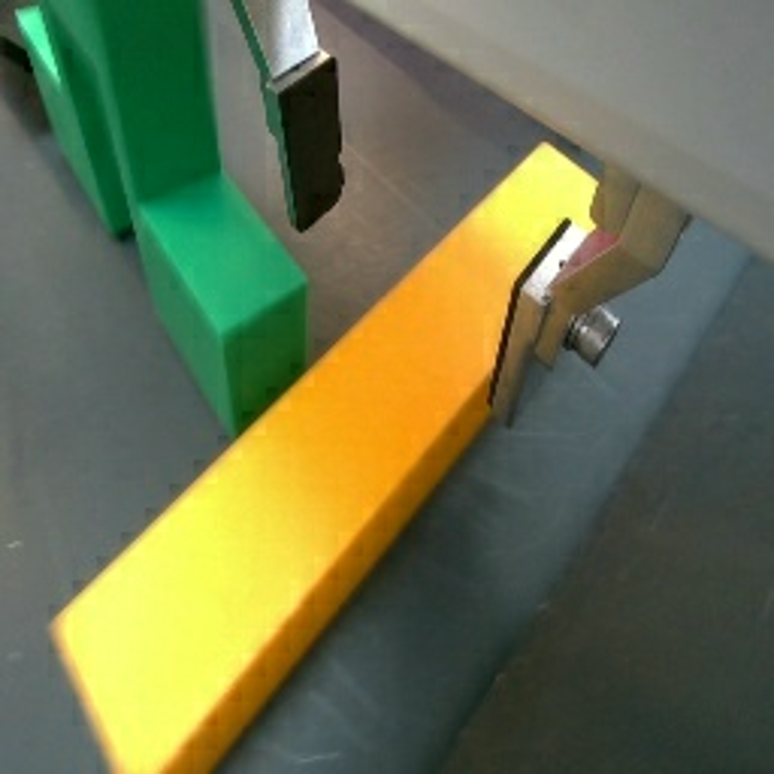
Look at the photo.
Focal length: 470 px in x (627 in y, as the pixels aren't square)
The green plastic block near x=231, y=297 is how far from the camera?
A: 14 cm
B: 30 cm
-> A
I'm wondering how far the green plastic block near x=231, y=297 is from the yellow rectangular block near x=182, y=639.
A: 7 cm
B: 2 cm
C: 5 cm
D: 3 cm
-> A
